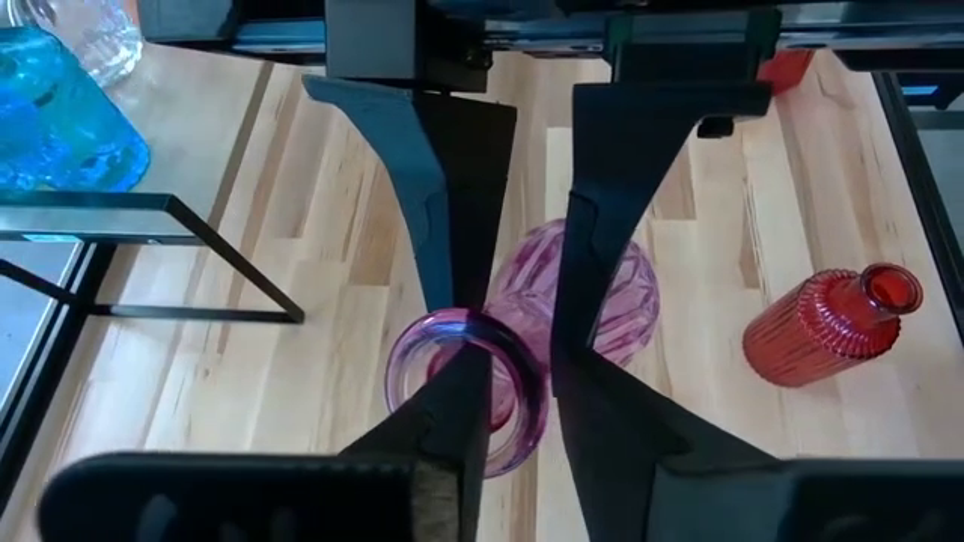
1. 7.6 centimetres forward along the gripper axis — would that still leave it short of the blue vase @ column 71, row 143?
Yes.
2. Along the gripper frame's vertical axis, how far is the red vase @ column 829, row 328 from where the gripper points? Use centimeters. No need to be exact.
7 centimetres down.
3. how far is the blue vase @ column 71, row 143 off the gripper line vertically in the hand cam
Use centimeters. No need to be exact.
3 centimetres up.
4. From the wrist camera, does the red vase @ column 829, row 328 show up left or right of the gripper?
Right.
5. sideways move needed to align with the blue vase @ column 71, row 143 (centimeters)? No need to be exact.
24 centimetres left.
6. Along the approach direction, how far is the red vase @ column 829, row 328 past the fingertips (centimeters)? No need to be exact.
16 centimetres.
